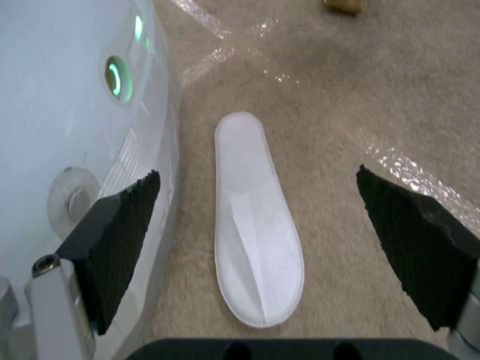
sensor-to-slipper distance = 0.299 meters
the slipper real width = 0.102 meters
